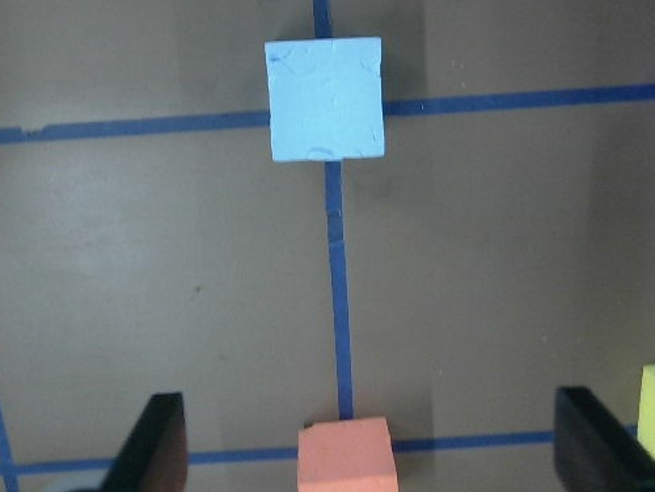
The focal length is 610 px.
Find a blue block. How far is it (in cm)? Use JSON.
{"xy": [325, 84], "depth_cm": 31.0}
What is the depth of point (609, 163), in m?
0.381
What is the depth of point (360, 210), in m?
0.387
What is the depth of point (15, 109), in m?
0.368
